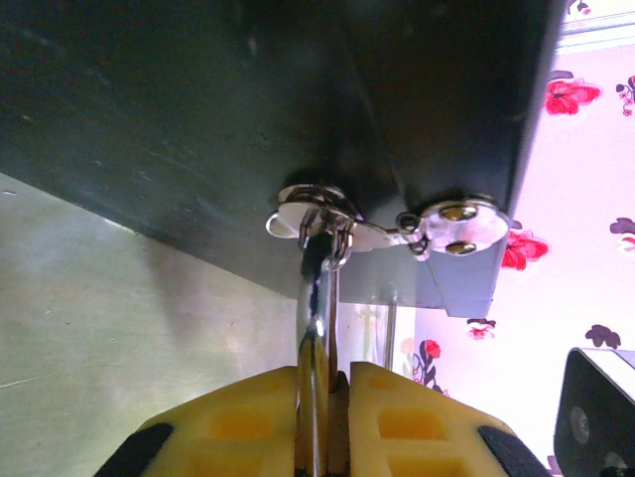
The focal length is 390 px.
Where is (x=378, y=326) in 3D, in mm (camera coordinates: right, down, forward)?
(56, 81, 359)

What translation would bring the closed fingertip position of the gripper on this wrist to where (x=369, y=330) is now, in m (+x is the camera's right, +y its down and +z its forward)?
(0.043, 0.048, 0.232)

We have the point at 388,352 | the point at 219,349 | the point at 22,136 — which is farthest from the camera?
the point at 388,352

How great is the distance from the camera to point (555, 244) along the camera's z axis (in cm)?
61.3

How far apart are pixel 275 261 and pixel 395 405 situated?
0.199ft

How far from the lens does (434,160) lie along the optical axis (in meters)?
0.059

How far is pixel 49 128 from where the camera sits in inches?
2.36

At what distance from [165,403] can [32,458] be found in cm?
3.6

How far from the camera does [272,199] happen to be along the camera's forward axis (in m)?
0.078

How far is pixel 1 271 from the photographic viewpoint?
0.231ft

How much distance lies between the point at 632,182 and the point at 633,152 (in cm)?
4.9

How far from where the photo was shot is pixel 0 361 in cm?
7.1

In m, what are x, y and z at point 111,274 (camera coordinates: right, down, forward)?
(-0.049, 0.009, 0.092)

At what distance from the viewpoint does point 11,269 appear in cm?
7.2

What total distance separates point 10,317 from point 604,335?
0.697 meters

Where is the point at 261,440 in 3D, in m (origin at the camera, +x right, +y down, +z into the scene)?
(-0.009, 0.032, 0.061)

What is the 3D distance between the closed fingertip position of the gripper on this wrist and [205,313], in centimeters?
4.8

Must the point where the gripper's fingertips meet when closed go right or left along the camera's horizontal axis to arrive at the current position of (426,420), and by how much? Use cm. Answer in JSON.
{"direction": "right", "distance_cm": 1.9}

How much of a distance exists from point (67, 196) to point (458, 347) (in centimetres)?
64.1

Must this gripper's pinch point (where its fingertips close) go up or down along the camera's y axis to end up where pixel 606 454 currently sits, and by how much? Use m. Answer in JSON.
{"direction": "down", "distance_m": 0.029}

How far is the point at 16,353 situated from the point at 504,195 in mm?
94

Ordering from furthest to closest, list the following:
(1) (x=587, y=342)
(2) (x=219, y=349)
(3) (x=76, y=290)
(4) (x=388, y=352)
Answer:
(1) (x=587, y=342) > (4) (x=388, y=352) > (2) (x=219, y=349) > (3) (x=76, y=290)

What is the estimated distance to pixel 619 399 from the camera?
100mm

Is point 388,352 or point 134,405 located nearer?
point 134,405

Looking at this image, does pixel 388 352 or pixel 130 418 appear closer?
pixel 130 418

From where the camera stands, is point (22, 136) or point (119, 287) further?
point (119, 287)

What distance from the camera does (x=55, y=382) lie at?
0.080 m
